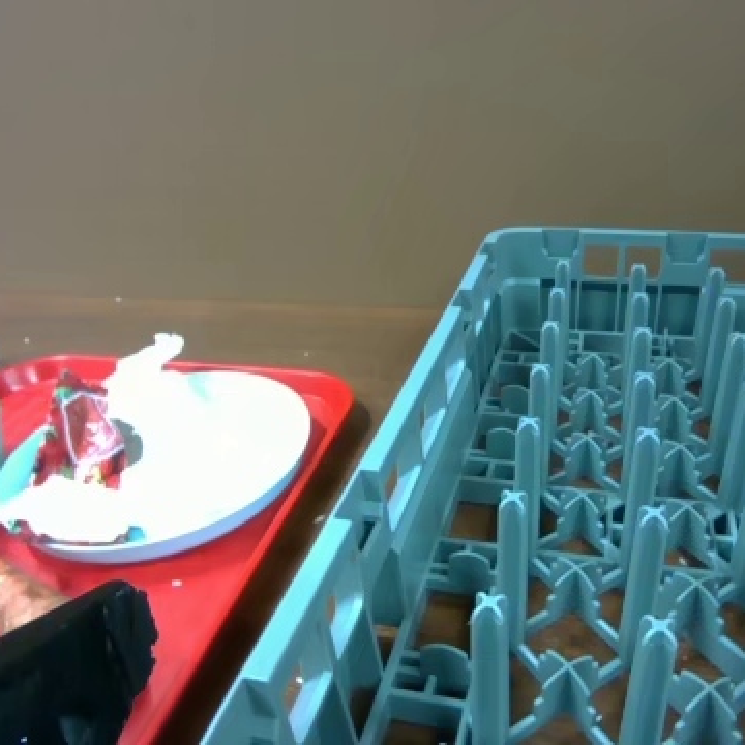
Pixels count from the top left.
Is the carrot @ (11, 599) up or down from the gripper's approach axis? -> Down
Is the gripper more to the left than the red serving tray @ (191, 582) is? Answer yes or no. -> No
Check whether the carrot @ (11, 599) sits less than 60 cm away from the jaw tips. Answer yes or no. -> Yes
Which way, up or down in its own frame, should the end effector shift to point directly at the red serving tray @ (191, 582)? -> Down
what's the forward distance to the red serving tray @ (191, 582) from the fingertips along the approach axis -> 0.195 m
